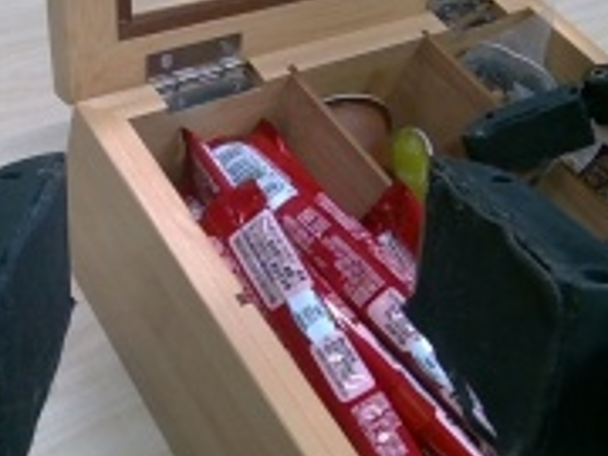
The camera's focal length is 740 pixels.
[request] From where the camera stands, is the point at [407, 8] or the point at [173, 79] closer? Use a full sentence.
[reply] Looking at the point at [407, 8] and the point at [173, 79], what sits nearer the lens is the point at [173, 79].
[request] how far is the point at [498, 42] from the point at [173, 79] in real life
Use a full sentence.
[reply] The actual distance between the point at [173, 79] and the point at [498, 42] is close to 15.7 centimetres.
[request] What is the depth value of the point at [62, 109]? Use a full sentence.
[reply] From the lens, the point at [62, 109] is about 30.8 centimetres away.
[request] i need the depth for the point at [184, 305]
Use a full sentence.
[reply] The point at [184, 305] appears at a camera distance of 19.9 centimetres.
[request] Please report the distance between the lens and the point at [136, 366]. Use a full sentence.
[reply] The distance from the camera to the point at [136, 366] comes out to 24.1 centimetres.
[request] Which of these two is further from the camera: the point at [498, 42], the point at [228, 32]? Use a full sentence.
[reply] Seen from the camera, of the point at [498, 42] and the point at [228, 32] the further one is the point at [498, 42].
